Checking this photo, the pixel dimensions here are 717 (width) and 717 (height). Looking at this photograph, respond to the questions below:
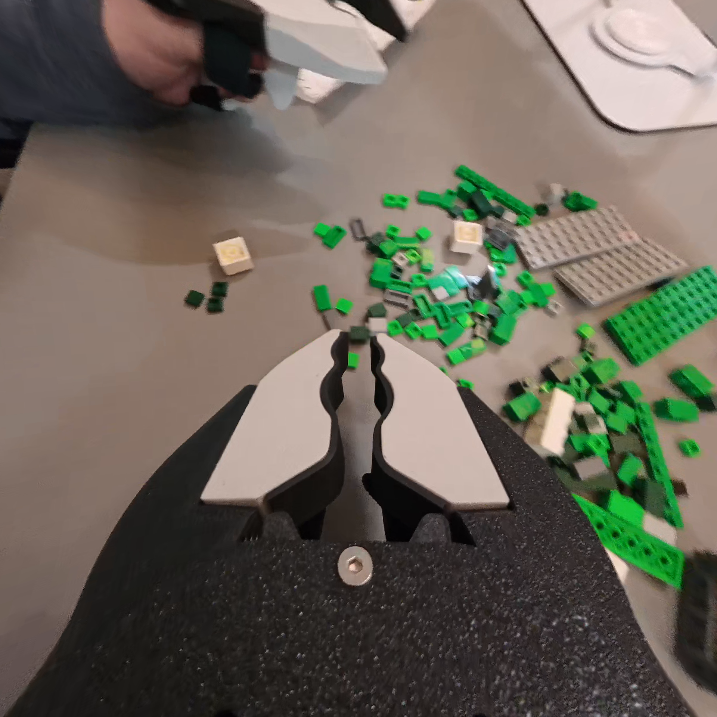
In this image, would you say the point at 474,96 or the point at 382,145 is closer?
the point at 382,145

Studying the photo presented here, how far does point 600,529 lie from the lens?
5.81 inches

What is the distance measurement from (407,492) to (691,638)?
0.590 ft

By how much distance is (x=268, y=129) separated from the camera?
223 mm

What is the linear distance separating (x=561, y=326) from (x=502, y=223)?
0.253ft

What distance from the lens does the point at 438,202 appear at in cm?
21.0

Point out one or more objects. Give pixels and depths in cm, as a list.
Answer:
- grey-blue sleeve (46, 62): 17.2 cm

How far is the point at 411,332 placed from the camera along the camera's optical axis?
0.178 metres

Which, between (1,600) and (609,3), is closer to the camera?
(1,600)

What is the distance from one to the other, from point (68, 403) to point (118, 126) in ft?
0.648

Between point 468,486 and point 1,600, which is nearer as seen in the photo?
point 468,486

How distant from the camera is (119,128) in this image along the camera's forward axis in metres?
0.212

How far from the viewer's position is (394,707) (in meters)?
0.037

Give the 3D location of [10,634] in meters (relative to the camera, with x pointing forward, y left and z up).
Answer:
(0.122, 0.141, -0.112)

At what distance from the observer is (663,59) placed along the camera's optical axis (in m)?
0.275

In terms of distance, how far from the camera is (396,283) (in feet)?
0.614

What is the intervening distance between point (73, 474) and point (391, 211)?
0.231m

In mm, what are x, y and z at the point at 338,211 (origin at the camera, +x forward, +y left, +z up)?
(204, 14, 100)
